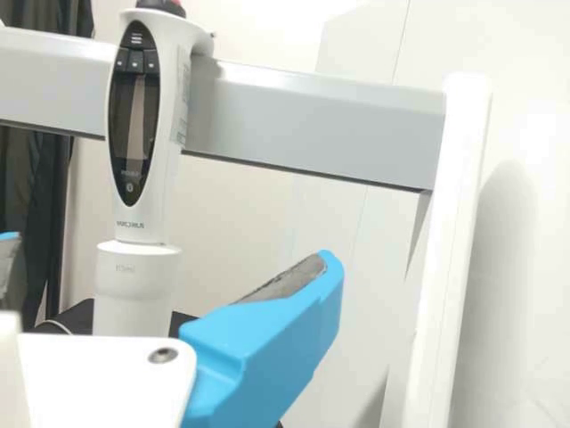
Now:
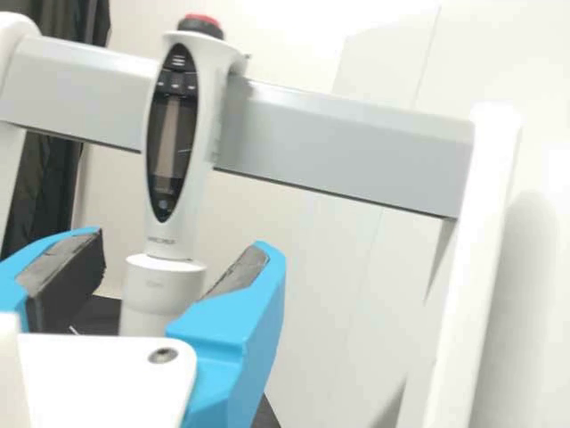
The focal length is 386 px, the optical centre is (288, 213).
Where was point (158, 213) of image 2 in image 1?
[126, 197]
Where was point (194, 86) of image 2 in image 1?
[154, 64]
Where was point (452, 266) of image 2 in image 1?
[428, 238]
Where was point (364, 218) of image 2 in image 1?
[349, 202]
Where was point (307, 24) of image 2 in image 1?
[292, 16]
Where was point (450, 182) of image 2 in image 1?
[423, 154]
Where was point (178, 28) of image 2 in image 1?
[136, 6]
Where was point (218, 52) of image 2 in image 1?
[178, 28]
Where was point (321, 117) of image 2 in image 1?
[289, 93]
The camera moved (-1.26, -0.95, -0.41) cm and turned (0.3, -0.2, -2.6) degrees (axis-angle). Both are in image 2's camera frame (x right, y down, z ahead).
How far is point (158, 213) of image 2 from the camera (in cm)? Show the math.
Match in image 1: (126, 197)
Lens distortion: small
Corrected for the turn = (126, 197) rotated by (-0.3, 0.2, 2.6) degrees = (128, 192)
Parallax in x = 128 - 158 = -30 px
Pixels from centre = 128 - 288 = -160 px
Depth = (focal length · move right - pixels from centre · move ahead) / parallax = (386 · (-1.26) - (-160) · (-0.41)) / (-30) = (-486.36 - 65.6) / (-30) = -551.96 / (-30) = 18.4 cm
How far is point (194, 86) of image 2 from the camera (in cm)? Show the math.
Match in image 1: (154, 64)
Lens distortion: small
Corrected for the turn = (154, 64) rotated by (-0.3, 0.2, 2.6) degrees = (163, 61)
Parallax in x = 163 - 194 = -31 px
Pixels from centre = 163 - 288 = -125 px
Depth = (focal length · move right - pixels from centre · move ahead) / parallax = (386 · (-1.26) - (-125) · (-0.41)) / (-31) = (-486.36 - 51.25) / (-31) = -537.61 / (-31) = 17.3 cm
